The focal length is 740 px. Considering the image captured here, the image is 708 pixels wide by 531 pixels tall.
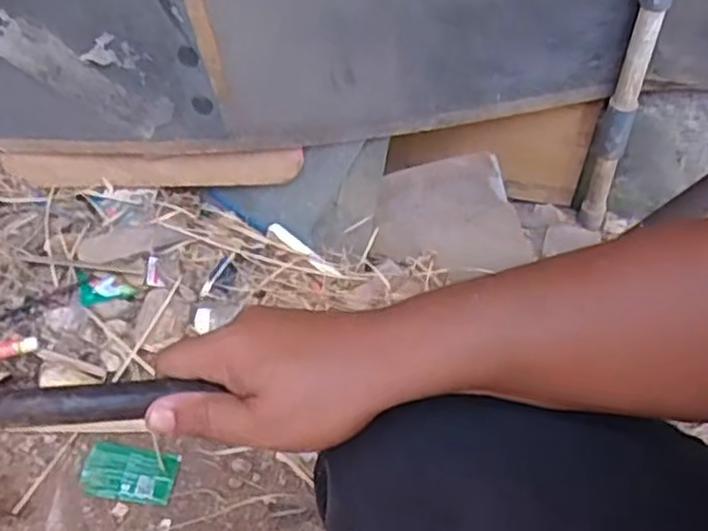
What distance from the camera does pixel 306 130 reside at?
2.957 ft

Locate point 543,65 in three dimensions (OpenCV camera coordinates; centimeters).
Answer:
(21.8, -23.0, 84.3)

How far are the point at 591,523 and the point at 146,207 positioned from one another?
0.794 m

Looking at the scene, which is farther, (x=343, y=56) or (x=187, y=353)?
(x=343, y=56)

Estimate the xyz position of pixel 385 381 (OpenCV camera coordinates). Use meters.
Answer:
(0.015, 0.057, 0.363)

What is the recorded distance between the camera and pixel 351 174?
0.944 metres

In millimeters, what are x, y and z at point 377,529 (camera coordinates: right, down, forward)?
(13, 140, 393)

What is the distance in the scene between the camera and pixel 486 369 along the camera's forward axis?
1.200ft

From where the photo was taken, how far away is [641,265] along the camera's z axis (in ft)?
1.209

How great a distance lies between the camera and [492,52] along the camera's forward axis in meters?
0.827

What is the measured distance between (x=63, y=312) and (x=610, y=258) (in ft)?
2.500

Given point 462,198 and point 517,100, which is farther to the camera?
point 462,198

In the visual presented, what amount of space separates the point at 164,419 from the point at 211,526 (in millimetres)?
470

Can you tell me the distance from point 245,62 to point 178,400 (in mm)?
560

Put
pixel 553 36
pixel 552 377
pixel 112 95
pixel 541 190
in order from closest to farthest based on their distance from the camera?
1. pixel 552 377
2. pixel 553 36
3. pixel 112 95
4. pixel 541 190

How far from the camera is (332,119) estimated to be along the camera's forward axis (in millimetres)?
888

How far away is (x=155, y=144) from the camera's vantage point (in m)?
0.959

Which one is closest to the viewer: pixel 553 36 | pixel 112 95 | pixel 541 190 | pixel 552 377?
pixel 552 377

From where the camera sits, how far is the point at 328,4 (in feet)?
2.587

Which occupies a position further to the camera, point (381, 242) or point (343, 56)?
point (381, 242)

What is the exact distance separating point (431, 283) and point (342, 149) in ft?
0.676

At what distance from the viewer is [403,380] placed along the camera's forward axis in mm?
364

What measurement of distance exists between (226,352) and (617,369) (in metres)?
0.195
